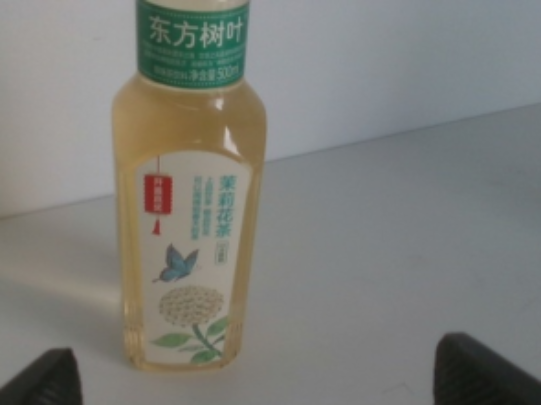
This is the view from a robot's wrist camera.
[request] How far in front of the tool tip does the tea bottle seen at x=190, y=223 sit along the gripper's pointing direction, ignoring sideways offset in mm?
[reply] 115 mm.
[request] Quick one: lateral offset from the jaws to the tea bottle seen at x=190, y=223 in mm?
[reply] Left: 25 mm.
